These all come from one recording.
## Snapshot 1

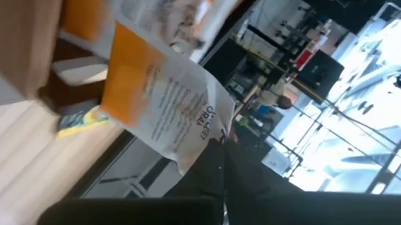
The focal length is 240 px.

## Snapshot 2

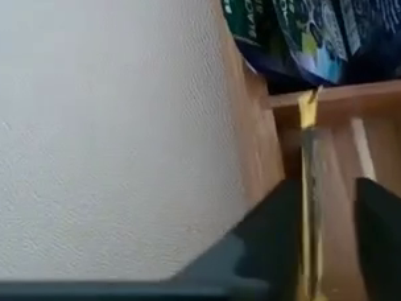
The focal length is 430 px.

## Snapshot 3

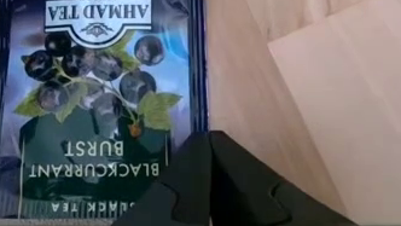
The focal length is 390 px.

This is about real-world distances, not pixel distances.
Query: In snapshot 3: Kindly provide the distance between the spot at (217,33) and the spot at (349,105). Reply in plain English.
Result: It comes to 4 cm.
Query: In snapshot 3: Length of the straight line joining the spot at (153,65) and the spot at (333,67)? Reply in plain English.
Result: Roughly 5 cm in a straight line.
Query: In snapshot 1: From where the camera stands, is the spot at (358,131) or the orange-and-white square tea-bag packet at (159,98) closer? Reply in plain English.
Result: The orange-and-white square tea-bag packet at (159,98) is closer to the camera.
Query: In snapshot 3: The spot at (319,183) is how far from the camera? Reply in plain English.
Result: I'd say 10 cm.
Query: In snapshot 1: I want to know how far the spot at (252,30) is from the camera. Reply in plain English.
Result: Roughly 333 cm.
